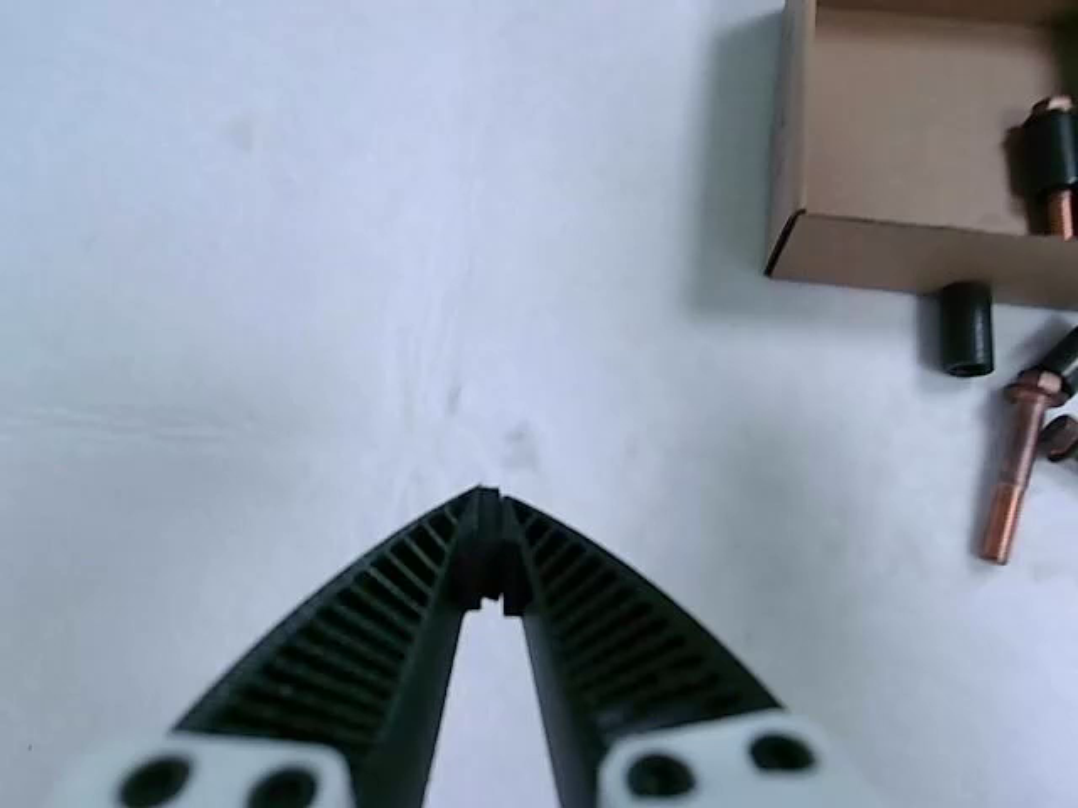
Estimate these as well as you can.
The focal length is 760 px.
If one sentence says the loose bolt seen at (1011, 480) is not left of centre and another says the loose bolt seen at (1011, 480) is not right of centre, which sentence is wrong, the second or the first?
(a) the second
(b) the first
a
If the picture stays fixed, which way must the frame move to put the loose bolt seen at (1011, 480) in the centre, right or left?
(a) left
(b) right
b
To hide the part of the box seen at (910, 256), which half of the photo should you cover, the left or right?
(a) left
(b) right
b
Which border of the frame, left or right, lies furthest from the box seen at (910, 256)?
(a) left
(b) right
a
